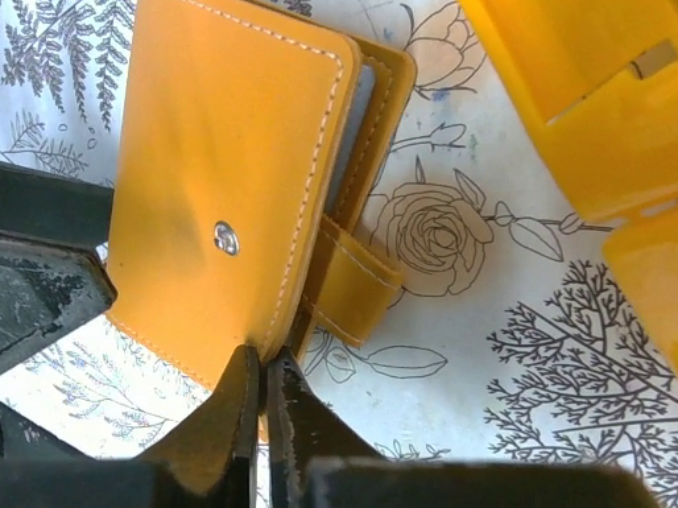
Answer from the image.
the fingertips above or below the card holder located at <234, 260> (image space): below
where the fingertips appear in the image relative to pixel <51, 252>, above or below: below
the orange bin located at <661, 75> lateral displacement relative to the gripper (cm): 4.0 to the right
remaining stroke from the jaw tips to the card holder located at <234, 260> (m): 0.011
